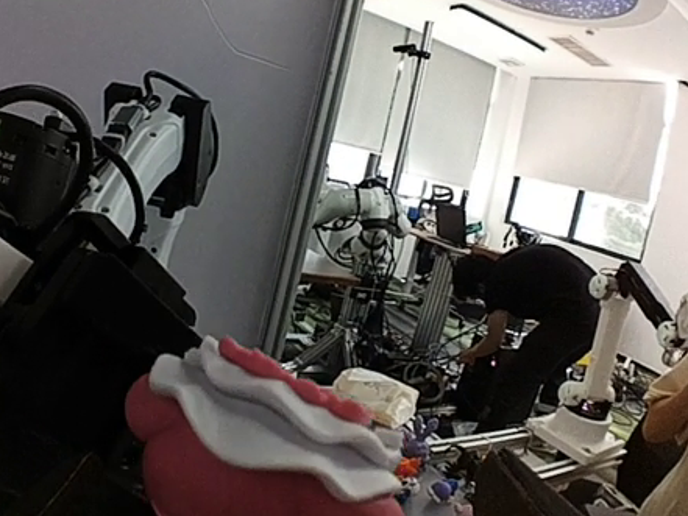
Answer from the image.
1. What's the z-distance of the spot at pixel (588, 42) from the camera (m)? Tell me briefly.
Roughly 4.24 metres from the viewpoint.
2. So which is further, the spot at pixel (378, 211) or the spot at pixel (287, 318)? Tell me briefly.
The spot at pixel (378, 211) is further.
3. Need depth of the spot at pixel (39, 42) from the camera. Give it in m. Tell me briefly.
The camera is 0.55 metres from the spot at pixel (39, 42).
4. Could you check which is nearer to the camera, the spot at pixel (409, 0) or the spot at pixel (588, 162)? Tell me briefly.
The spot at pixel (409, 0) is closer.
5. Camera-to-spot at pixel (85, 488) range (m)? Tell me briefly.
Around 0.08 metres.
